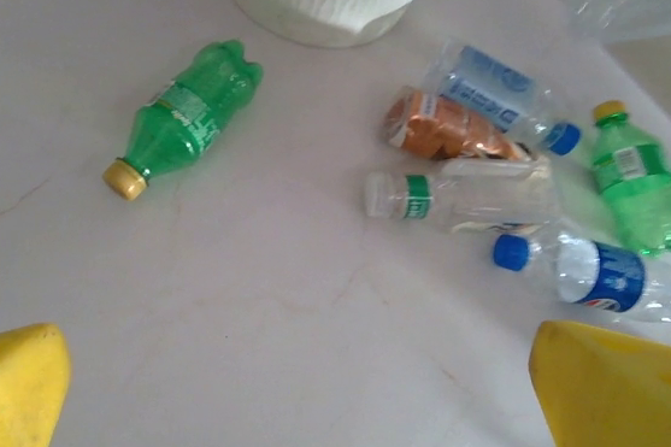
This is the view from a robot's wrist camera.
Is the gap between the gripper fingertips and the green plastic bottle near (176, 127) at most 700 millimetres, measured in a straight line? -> Yes
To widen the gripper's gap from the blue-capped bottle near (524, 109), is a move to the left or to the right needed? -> left
